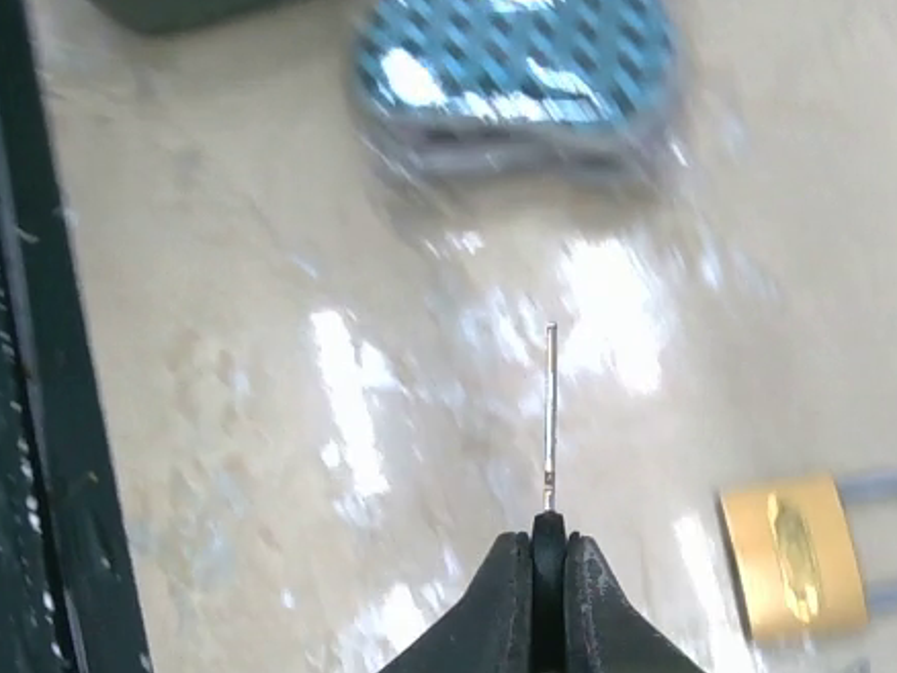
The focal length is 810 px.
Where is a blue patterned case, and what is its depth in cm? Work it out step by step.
Pixel: (513, 56)
Edges: (351, 71), (676, 68)
Apparent size = √((676 - 351)² + (71 - 68)²) = 325 px
Physical size ≈ 14.7 cm
Depth = focal length · physical size / apparent size = 810 · 14.7 / 325 = 36.6 cm
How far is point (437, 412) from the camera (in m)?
0.387
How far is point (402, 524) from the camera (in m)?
0.377
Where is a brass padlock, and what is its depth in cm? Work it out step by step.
Pixel: (820, 547)
Edges: (831, 475), (862, 627)
Apparent size = √((862 - 831)² + (627 - 475)²) = 155 px
Physical size ≈ 6.6 cm
Depth = focal length · physical size / apparent size = 810 · 6.6 / 155 = 34.5 cm
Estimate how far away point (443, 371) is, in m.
0.390
